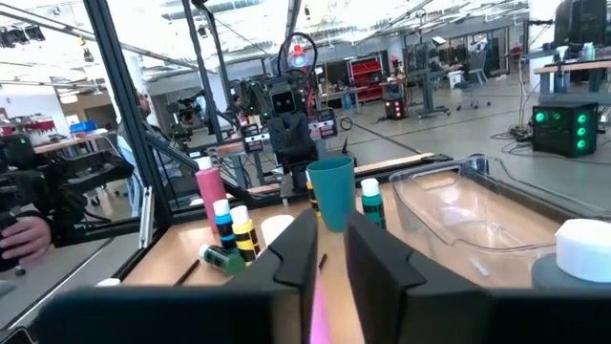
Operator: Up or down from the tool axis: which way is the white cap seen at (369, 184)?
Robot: Down
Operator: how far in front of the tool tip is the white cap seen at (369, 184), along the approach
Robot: Roughly 35.9 cm
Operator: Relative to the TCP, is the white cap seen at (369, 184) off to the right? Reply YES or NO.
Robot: YES
